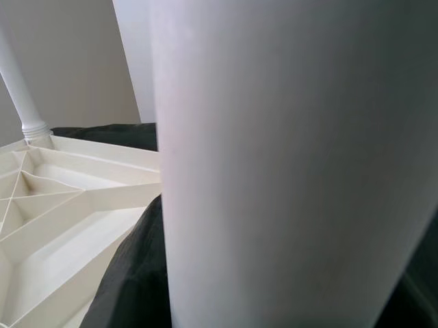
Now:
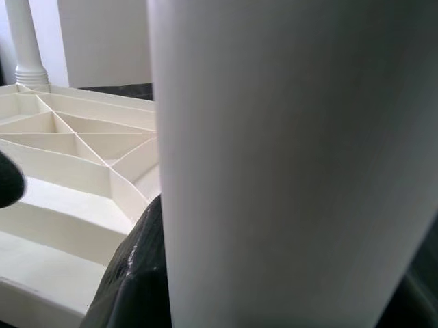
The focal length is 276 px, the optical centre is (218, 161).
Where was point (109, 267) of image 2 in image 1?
on the gripper
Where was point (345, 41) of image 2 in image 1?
out of view
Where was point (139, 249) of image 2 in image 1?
on the gripper
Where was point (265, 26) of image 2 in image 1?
out of view
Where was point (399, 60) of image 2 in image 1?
out of view
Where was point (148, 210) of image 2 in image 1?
on the gripper
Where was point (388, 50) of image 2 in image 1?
out of view
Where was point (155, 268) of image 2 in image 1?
on the gripper
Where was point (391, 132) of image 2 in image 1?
out of view
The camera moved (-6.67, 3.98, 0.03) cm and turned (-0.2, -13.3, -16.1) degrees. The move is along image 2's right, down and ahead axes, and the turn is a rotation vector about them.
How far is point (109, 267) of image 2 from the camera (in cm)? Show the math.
Match in image 1: it moves with the camera, so can't triangulate
Depth ≈ 6.6 cm
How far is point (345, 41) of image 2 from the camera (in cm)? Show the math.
Match in image 1: out of view, so can't triangulate
Depth ≈ 3.9 cm
